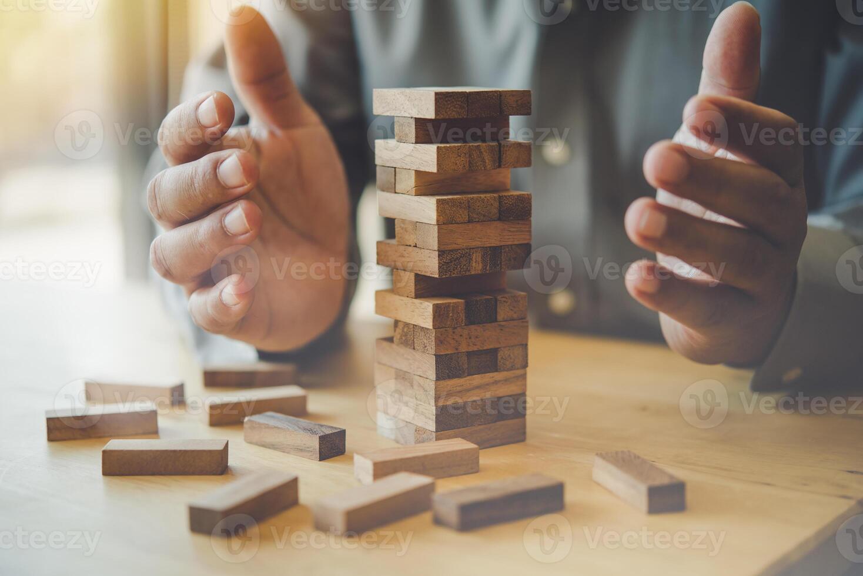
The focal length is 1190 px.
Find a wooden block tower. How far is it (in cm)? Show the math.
Location: (454, 265)
Edges: (451, 90), (454, 436)
Apparent size = √((454 - 451)² + (436 - 90)²) = 346 px
Real size ≈ 14.3 cm
Depth = focal length × real size / apparent size = 1190 × 14.3 / 346 = 49.2 cm
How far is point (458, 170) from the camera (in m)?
0.481
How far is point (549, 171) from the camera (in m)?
0.711
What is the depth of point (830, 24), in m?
0.650
